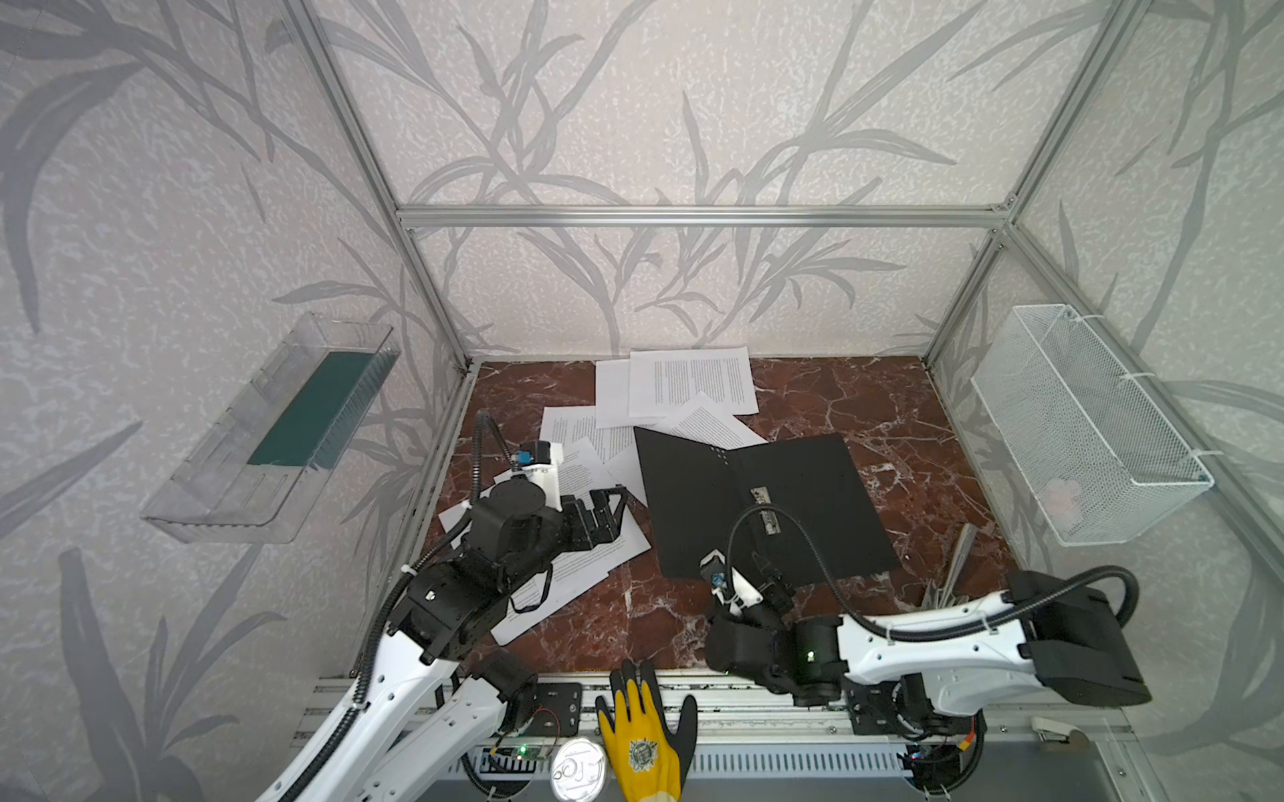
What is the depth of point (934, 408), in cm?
115.6
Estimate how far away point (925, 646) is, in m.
0.488
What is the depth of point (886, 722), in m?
0.744
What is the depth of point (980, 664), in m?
0.484
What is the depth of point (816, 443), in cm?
109.4
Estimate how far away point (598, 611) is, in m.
0.855
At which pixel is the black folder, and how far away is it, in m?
(800, 502), 0.996 m
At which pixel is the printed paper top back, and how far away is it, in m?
(662, 381), 1.191 m
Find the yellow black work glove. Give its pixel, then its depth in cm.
(634, 704), 73.8 cm
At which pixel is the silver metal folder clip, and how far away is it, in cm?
(760, 493), 99.5 cm
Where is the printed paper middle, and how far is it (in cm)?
(561, 426), 110.5 cm
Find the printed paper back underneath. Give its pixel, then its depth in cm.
(612, 379), 118.9 cm
